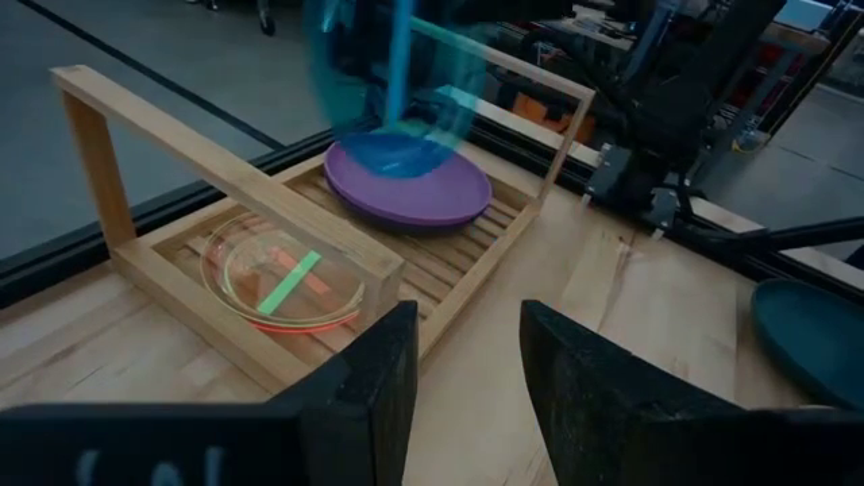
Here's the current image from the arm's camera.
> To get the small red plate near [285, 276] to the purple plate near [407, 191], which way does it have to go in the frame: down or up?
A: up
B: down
A
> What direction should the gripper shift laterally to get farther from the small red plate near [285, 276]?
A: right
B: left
A
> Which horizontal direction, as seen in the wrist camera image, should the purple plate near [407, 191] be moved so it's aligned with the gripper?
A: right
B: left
A
